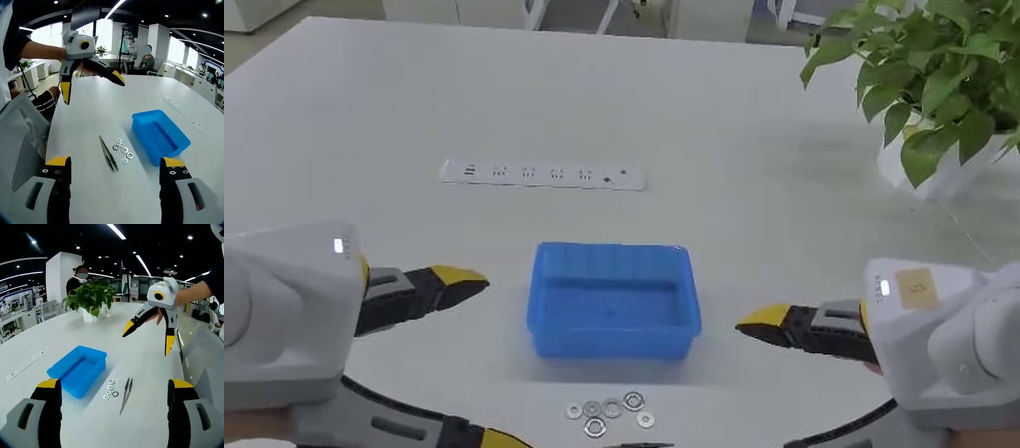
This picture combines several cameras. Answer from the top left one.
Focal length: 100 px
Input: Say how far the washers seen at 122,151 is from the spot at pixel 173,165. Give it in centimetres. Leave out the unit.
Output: 18.1
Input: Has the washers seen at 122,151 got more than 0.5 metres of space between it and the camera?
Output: no
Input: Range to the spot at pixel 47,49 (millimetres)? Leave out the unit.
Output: 216
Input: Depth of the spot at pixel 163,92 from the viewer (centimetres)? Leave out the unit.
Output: 59.2
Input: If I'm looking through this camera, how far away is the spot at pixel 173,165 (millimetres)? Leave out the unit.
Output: 76
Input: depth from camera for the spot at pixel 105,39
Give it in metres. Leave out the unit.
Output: 3.363
